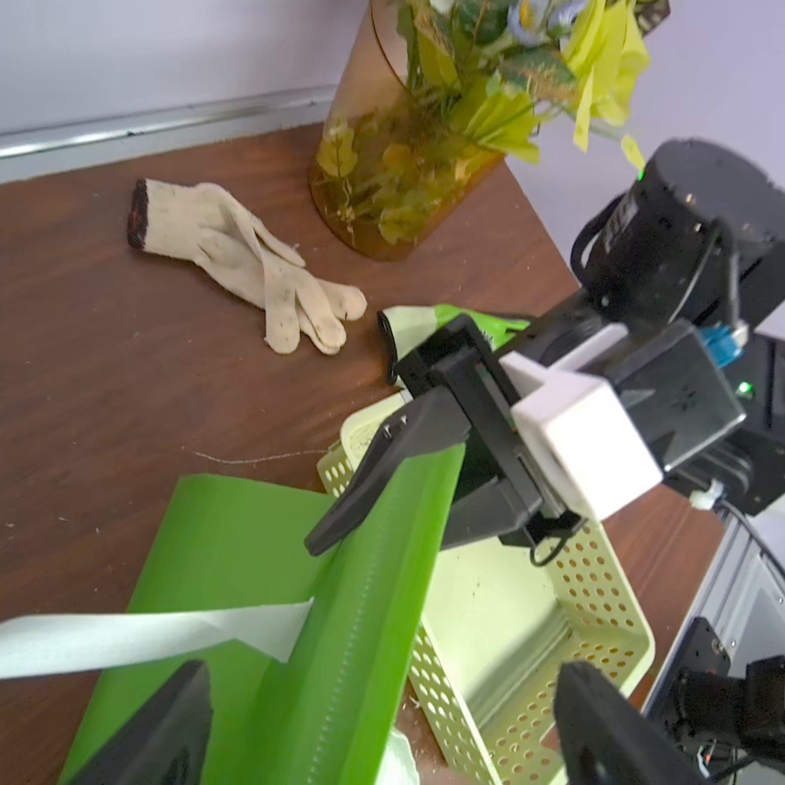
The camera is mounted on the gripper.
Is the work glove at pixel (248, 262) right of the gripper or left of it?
Left
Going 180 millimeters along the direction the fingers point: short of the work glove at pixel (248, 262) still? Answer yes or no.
Yes
